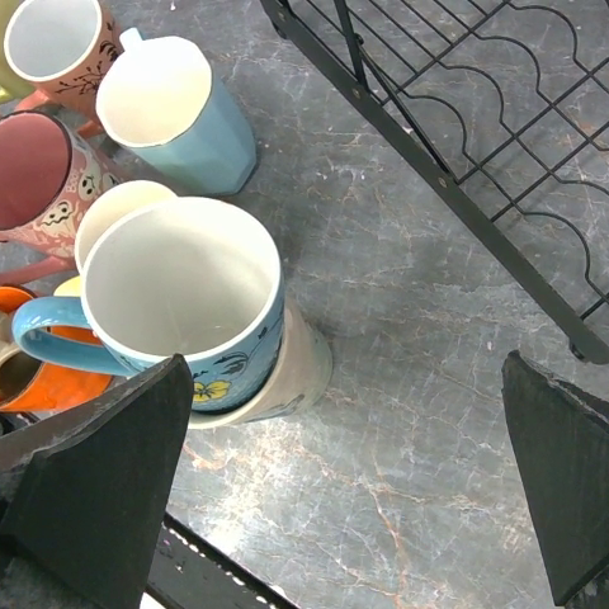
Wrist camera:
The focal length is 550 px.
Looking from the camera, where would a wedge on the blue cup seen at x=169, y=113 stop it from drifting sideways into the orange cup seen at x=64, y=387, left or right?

Left

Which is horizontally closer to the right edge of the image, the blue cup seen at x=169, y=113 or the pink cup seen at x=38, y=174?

The blue cup

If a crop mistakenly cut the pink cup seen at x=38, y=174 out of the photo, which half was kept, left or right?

Right

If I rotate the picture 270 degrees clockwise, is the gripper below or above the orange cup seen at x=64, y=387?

Above

